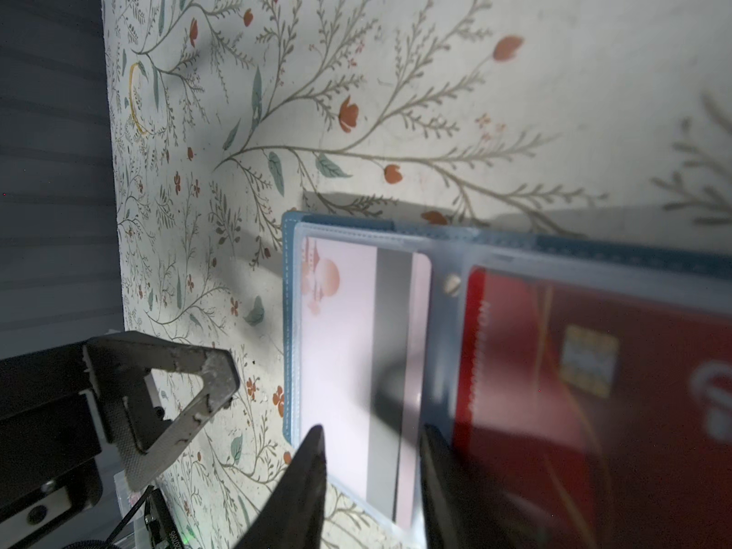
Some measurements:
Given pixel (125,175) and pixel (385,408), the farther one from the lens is pixel (125,175).
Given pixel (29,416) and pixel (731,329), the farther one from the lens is pixel (29,416).
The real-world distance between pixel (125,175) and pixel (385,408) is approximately 17.9 inches.
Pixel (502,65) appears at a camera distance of 3.0 inches.
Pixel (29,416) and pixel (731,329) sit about 8.3 inches from each other.
